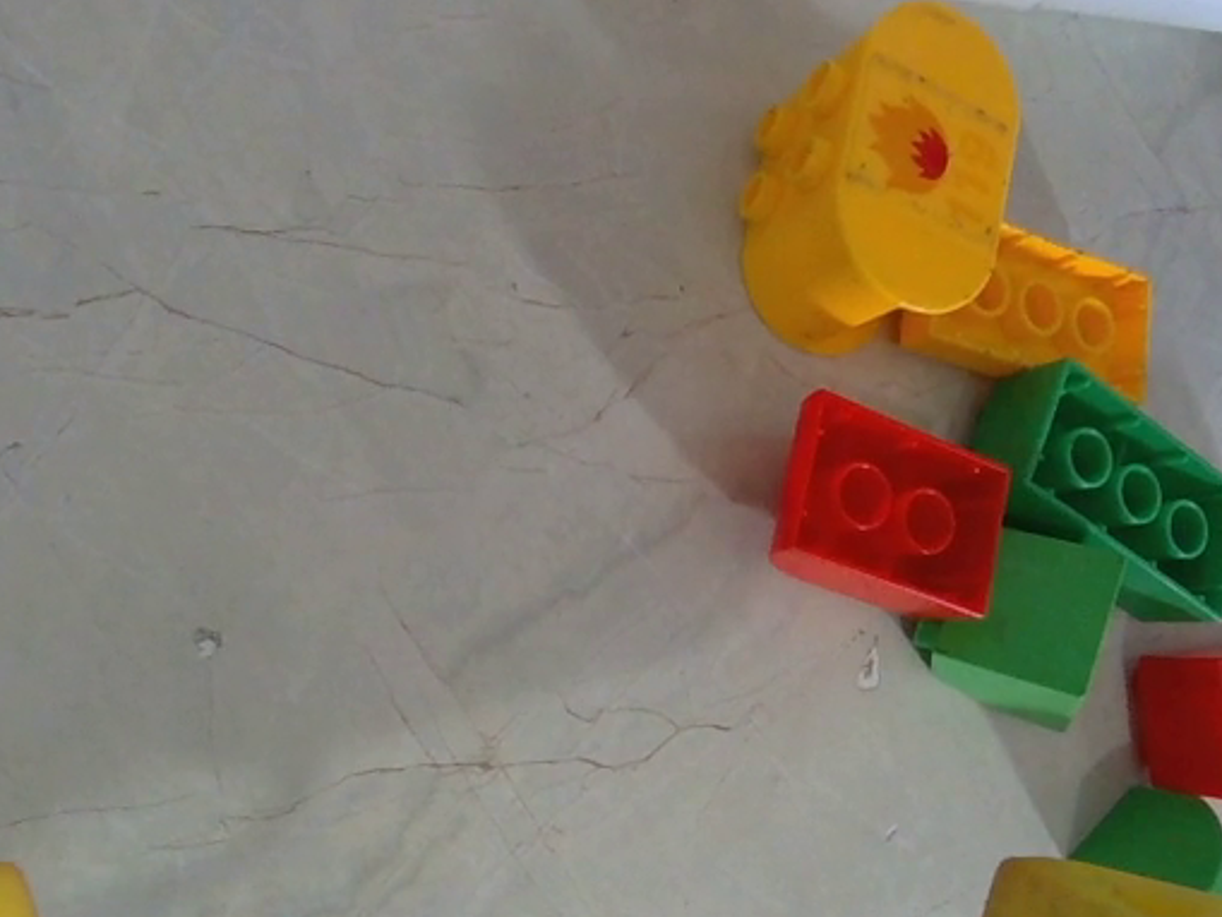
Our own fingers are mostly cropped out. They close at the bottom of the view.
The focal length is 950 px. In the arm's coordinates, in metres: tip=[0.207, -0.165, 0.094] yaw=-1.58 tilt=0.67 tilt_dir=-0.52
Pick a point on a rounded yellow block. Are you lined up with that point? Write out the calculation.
Rounded yellow block: at (875, 195)
Where the gripper would land if lowered vertically: (344, 810)
Error right in the image ≈ 0.089 m
Error up in the image ≈ 0.111 m
Image right, in the arm's axes = (cos(yaw), sin(yaw)) = (cos(-1.58), sin(-1.58)) = (-0.009, -1.000)
Image up, in the arm's axes = (-sin(yaw), cos(yaw)) = (1.000, -0.009)
Move = error right · image right + error up · image up = 0.089 · (-0.009, -1.000) + 0.111 · (1.000, -0.009) = (0.110, -0.090) m
Target = tip + move = (0.207, -0.165) + (0.110, -0.090) = (0.317, -0.255) m
Length of the move = √(0.110² + (-0.090)²) = 0.142 m
Lined up (within 0.02 m)? 0.142 ≥ 0.02, so no
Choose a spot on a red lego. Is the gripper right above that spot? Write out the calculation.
Red lego: at (889, 519)
Where the gripper would land if lowered vertically: (344, 810)
Error right in the image ≈ 0.101 m
Error up in the image ≈ 0.053 m
Image right, in the arm's axes = (cos(yaw), sin(yaw)) = (cos(-1.58), sin(-1.58)) = (-0.009, -1.000)
Image up, in the arm's axes = (-sin(yaw), cos(yaw)) = (1.000, -0.009)
Move = error right · image right + error up · image up = 0.101 · (-0.009, -1.000) + 0.053 · (1.000, -0.009) = (0.052, -0.101) m
Target = tip + move = (0.207, -0.165) + (0.052, -0.101) = (0.259, -0.266) m
Length of the move = √(0.052² + (-0.101)²) = 0.114 m
Lined up (within 0.02 m)? 0.114 ≥ 0.02, so no
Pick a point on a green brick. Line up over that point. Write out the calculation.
Green brick: at (1055, 421)
Where the gripper would land if lowered vertically: (344, 810)
Error right in the image ≈ 0.150 m
Error up in the image ≈ 0.077 m
Image right, in the arm's axes = (cos(yaw), sin(yaw)) = (cos(-1.58), sin(-1.58)) = (-0.009, -1.000)
Image up, in the arm's axes = (-sin(yaw), cos(yaw)) = (1.000, -0.009)
Move = error right · image right + error up · image up = 0.150 · (-0.009, -1.000) + 0.077 · (1.000, -0.009) = (0.076, -0.151) m
Target = tip + move = (0.207, -0.165) + (0.076, -0.151) = (0.283, -0.316) m
Length of the move = √(0.076² + (-0.151)²) = 0.169 m
Lined up before moving (within 0.02 m)? 0.169 ≥ 0.02, so no
